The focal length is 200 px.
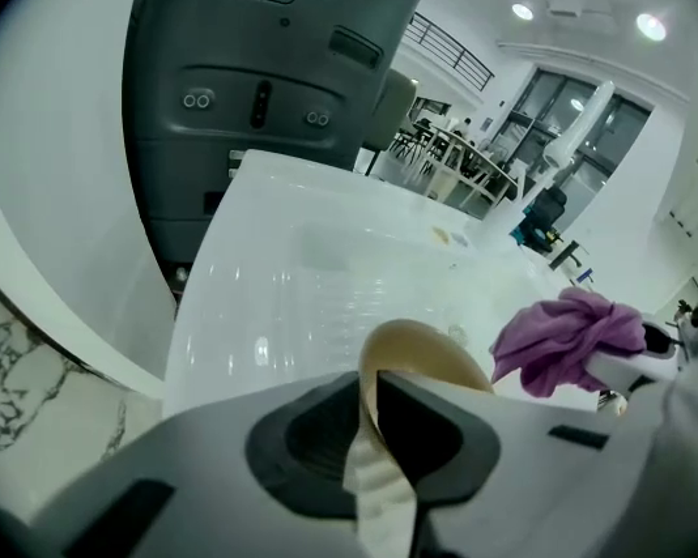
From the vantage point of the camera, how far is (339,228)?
0.208m

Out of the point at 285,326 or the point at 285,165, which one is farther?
the point at 285,165

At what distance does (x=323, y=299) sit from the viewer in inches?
5.89

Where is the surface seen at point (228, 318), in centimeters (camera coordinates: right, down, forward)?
(-6.8, 2.2, 10.1)

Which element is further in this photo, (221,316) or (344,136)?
(344,136)

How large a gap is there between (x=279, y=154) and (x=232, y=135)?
0.563ft

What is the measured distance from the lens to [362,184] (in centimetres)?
26.7

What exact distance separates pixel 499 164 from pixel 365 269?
17.889ft

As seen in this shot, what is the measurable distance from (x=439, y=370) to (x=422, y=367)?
0.048 feet

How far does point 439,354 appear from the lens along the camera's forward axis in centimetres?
14.0

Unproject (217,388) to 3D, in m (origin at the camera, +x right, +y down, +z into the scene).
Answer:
(-0.062, 0.051, 0.077)

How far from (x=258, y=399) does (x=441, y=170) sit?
7.286 feet

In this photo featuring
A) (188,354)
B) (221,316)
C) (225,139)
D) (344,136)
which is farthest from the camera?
(344,136)

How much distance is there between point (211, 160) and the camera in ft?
0.996

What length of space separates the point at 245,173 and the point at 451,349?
265mm

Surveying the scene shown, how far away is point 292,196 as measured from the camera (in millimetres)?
200

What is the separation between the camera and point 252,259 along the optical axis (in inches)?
5.28

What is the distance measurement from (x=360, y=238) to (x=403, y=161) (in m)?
3.297

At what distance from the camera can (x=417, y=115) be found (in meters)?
3.951

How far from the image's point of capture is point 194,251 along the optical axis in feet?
1.419

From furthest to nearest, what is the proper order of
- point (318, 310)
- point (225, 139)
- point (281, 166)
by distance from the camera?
point (225, 139) > point (281, 166) > point (318, 310)

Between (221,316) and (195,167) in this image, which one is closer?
(221,316)

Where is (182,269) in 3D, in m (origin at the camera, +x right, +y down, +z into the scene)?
(-0.457, -0.023, 0.457)
